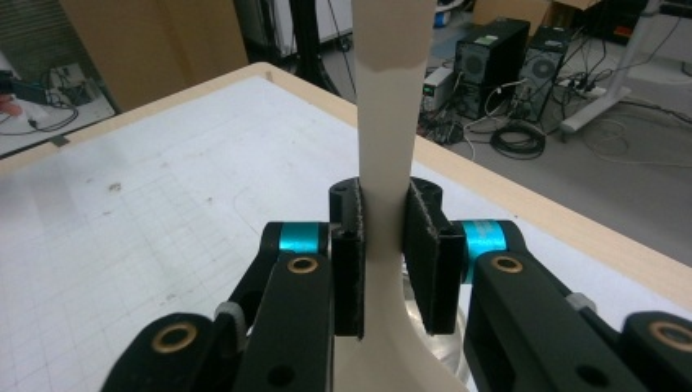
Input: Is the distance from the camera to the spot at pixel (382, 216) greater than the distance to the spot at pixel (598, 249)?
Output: Nope
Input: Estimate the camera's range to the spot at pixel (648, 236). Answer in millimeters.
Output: 1147
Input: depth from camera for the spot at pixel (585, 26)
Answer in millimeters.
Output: 2161
